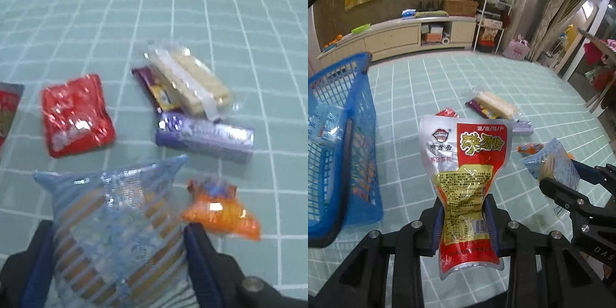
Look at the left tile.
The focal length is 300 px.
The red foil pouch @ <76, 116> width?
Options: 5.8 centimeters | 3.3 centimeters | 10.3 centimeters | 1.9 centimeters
5.8 centimeters
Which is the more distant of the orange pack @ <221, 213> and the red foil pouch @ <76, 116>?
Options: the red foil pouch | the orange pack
the red foil pouch
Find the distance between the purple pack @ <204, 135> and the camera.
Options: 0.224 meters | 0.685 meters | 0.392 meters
0.224 meters
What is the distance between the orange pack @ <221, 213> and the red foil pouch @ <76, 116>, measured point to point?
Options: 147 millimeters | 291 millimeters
147 millimeters
